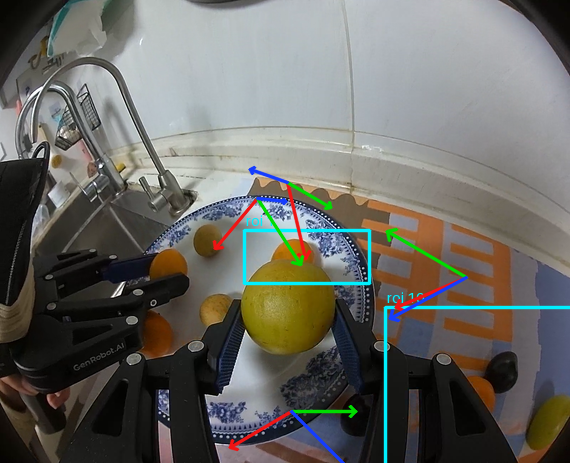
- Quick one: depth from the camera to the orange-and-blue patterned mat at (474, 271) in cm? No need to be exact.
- It's about 14 cm away.
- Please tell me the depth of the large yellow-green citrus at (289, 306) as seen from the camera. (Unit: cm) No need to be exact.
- The large yellow-green citrus at (289, 306) sits about 9 cm away.
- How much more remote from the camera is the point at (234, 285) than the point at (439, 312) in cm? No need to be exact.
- 4 cm farther.
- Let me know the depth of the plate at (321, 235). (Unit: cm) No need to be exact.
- Somewhere near 18 cm.
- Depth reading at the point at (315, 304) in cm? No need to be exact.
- Approximately 9 cm.
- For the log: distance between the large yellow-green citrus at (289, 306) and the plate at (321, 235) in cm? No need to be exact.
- Best guess: 10 cm.
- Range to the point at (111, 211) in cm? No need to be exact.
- Its depth is about 35 cm.
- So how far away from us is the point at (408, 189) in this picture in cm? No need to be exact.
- Its depth is about 20 cm.
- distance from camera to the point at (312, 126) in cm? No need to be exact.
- Roughly 21 cm from the viewpoint.
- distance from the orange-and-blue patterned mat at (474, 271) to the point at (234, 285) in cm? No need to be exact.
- Close to 21 cm.
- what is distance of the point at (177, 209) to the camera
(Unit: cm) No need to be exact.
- Approximately 28 cm.
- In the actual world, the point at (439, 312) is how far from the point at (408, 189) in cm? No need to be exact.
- Roughly 13 cm in a straight line.
